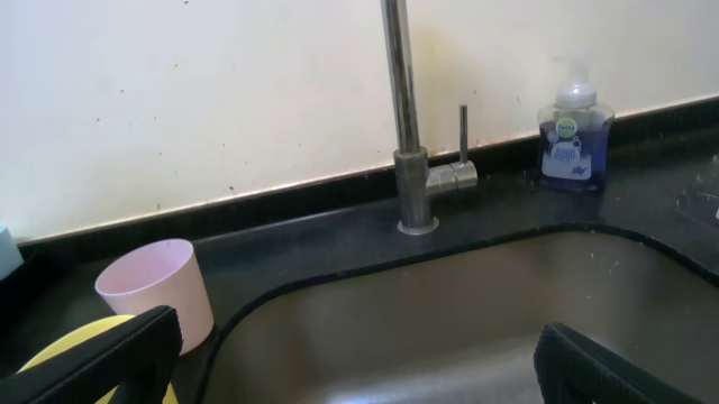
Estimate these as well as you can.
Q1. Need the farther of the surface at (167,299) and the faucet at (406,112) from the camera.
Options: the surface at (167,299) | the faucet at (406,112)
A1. the faucet at (406,112)

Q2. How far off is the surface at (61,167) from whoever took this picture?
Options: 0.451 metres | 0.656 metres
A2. 0.451 metres

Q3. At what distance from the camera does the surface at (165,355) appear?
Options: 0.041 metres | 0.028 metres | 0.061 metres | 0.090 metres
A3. 0.090 metres

